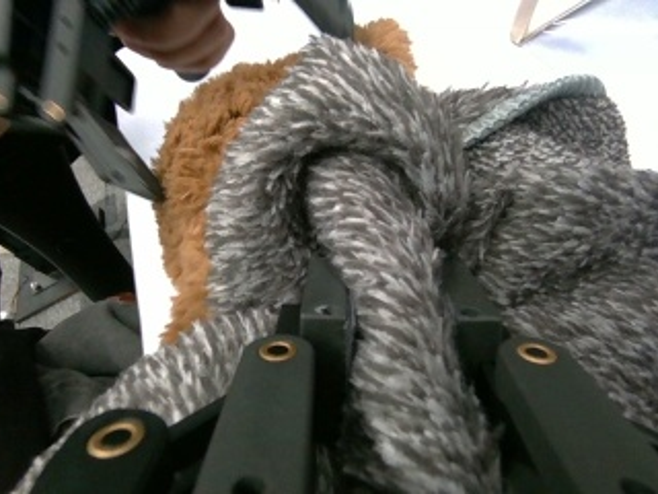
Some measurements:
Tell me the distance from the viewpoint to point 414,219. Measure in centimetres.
8.8 cm.

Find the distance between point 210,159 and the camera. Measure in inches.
6.7 in.

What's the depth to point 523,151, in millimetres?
105 mm.

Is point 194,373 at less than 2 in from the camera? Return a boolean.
False

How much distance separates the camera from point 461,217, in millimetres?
96 mm.

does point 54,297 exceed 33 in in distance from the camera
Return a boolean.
True

